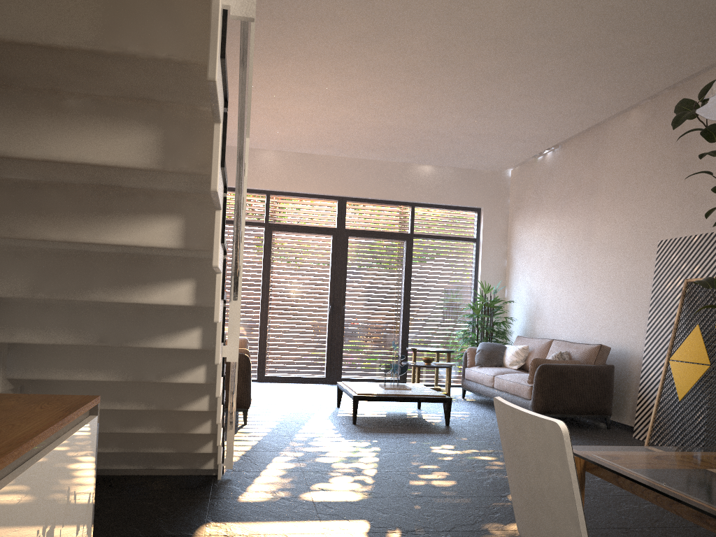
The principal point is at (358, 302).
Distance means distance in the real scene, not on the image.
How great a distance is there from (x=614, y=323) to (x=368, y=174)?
4.36 metres

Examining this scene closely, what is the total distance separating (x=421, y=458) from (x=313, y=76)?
3761 millimetres

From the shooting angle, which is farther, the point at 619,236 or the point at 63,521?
the point at 619,236

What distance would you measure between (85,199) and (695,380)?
5254 millimetres

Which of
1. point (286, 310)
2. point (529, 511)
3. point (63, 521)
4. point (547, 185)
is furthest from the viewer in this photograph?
point (286, 310)

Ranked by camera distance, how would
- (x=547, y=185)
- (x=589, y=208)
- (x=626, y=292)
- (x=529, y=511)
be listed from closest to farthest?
1. (x=529, y=511)
2. (x=626, y=292)
3. (x=589, y=208)
4. (x=547, y=185)

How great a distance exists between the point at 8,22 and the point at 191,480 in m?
3.27

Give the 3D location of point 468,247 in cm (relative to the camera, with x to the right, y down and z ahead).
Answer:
(180, -90, 1007)

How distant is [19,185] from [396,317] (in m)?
8.25

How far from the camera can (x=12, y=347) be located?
8.43 ft

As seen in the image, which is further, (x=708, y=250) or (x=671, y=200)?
(x=671, y=200)

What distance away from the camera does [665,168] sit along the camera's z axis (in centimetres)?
632

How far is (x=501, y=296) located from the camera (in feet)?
32.8

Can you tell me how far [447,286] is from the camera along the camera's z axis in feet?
32.8

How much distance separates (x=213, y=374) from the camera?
107 inches

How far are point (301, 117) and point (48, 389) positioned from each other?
5.28 metres

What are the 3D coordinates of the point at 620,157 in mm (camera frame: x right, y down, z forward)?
(3006, -1659, 7087)

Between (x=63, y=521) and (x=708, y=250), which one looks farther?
(x=708, y=250)

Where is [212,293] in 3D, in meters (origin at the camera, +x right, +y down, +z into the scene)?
(-0.50, -0.03, 2.15)

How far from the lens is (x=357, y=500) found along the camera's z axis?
3.75m

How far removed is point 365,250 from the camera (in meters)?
9.75

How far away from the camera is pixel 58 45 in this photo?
1.24 meters

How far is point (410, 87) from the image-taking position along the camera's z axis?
245 inches
